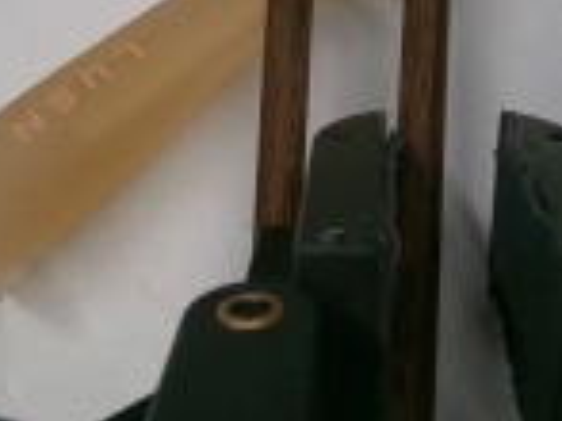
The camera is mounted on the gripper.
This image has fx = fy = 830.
Prompt: What depth would a depth sensor at the camera report for the amber plastic spoon at (105,120)? Tell me briefly.
Response: Roughly 11.2 cm.

Prompt: How far away from the viewer does point (5,13) sit? Tell me briefly.
Response: Looks like 13.4 cm.

Prompt: Is point (510,220) at a shallower depth than point (456,334)? (yes/no)
Response: Yes

Prompt: At what distance from the camera does point (323,265) appear? Tell me briefly.
Response: It's about 7.0 cm away.

Prompt: Depth estimate for point (441,86), please. Tell me briefly.
Response: Point (441,86) sits about 9.2 cm away.

Prompt: Tell me how far it is between the amber plastic spoon at (105,120) and point (323,265). Tell me briefly.
Response: About 5.2 cm, straight-line.

